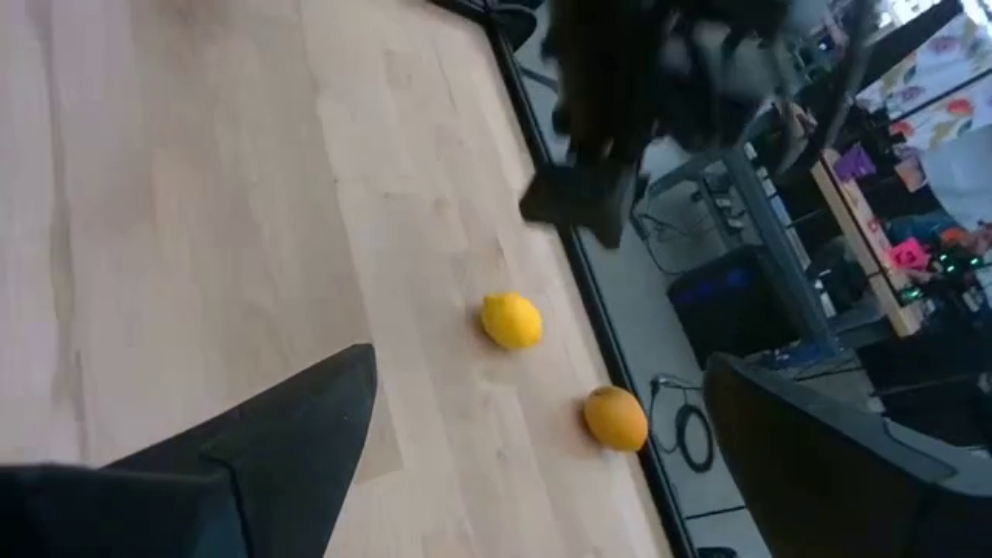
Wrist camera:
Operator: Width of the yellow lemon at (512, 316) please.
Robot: 5.7 centimeters.
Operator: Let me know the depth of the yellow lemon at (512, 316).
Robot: 47.6 centimeters.
